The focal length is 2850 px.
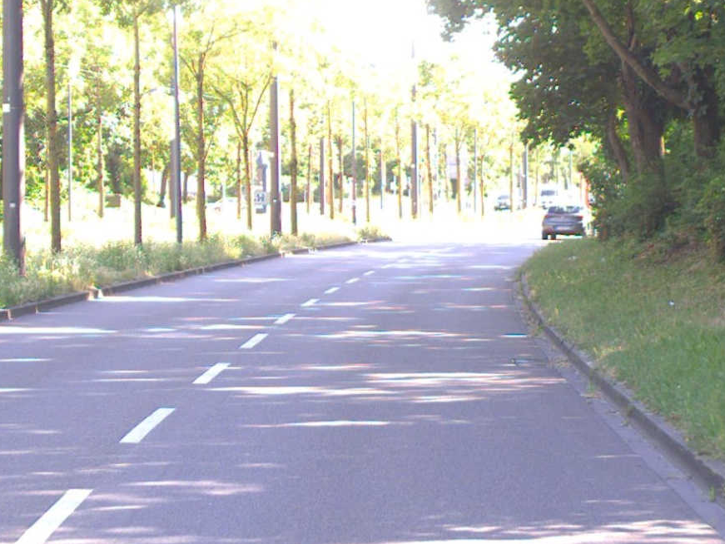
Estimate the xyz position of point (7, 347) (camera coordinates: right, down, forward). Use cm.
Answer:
(-353, 75, 2830)

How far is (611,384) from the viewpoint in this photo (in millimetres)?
23942

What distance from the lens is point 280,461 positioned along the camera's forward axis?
16708 mm

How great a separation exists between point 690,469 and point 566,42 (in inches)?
1436

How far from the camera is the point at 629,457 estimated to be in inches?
673

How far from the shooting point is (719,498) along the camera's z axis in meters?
14.7

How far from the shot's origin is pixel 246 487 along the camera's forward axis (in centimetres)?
1513

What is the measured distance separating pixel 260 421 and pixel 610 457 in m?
3.40

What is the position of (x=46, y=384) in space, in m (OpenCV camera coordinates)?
(-2.57, 0.91, 23.21)

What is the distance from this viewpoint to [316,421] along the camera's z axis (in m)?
19.8

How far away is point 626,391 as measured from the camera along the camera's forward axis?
22608 mm

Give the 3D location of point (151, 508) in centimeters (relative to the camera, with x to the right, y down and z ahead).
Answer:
(-104, 116, 1408)

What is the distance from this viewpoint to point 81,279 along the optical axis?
1683 inches

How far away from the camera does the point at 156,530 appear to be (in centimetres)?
1322
